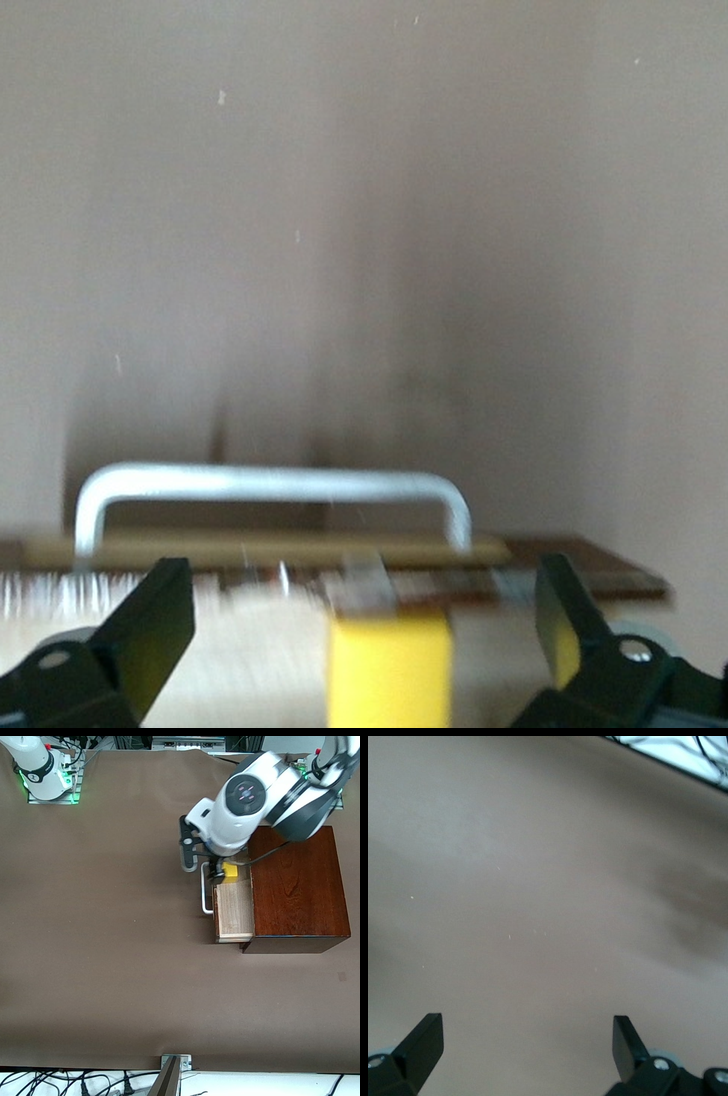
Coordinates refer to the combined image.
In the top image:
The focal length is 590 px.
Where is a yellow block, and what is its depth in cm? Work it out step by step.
Pixel: (387, 672)
Edges: (327, 669), (450, 669)
Size in pixels = 450 - 327 = 123 px
Physical size ≈ 5.4 cm
Distance = focal length * physical size / size in pixels = 590 * 5.4 / 123 = 25.9 cm
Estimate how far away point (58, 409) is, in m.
0.38
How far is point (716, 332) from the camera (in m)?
0.46
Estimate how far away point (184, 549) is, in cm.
26.5
